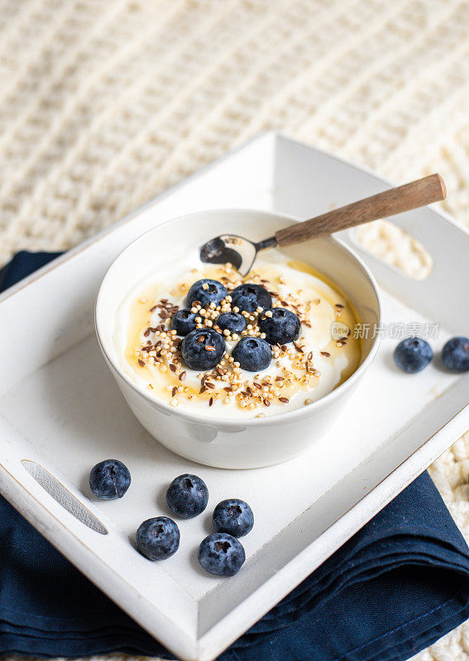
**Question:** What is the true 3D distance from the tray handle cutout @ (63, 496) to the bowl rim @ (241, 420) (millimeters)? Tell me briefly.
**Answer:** ~86 millimeters

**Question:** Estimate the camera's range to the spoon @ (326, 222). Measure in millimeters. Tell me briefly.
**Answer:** Approximately 473 millimeters.

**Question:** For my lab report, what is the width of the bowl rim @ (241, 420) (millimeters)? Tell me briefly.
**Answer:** 107 millimeters or so.

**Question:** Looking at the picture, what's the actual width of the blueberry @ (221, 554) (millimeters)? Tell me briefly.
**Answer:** Probably around 17 millimeters.

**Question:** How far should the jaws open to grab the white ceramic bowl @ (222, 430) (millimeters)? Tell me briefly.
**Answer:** Looks like 113 millimeters.

